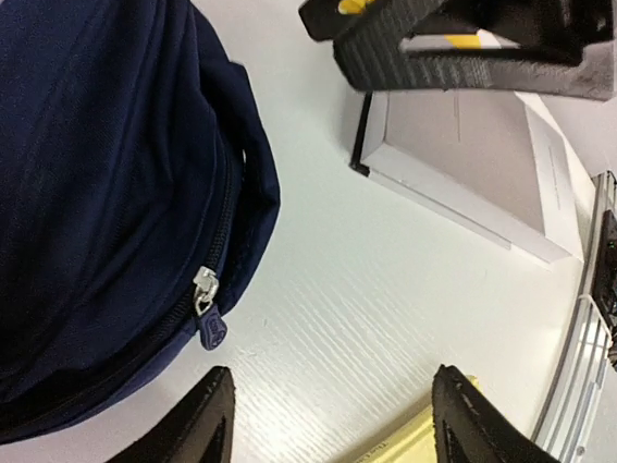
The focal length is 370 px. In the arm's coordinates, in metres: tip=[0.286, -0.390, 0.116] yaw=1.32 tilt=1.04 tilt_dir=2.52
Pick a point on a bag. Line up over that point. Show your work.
Bag: at (98, 158)
Where the gripper would land: (235, 375)
Gap right in the picture: about -0.084 m
Gap up in the picture: about 0.073 m
Picture right, in the arm's axes = (cos(yaw), sin(yaw)) = (cos(1.32), sin(1.32)) = (0.248, 0.969)
Picture up, in the arm's axes = (-sin(yaw), cos(yaw)) = (-0.969, 0.248)
Move = gap right * picture right + gap up * picture up = -0.084 * (0.248, 0.969) + 0.073 * (-0.969, 0.248) = (-0.092, -0.063) m
Goal = tip + move = (0.286, -0.390) + (-0.092, -0.063) = (0.194, -0.453) m
Length of the move = sqrt((-0.092)^2 + (-0.063)^2) = 0.112 m
Lined up before the move (within 0.02 m)? 0.112 >= 0.02, so no
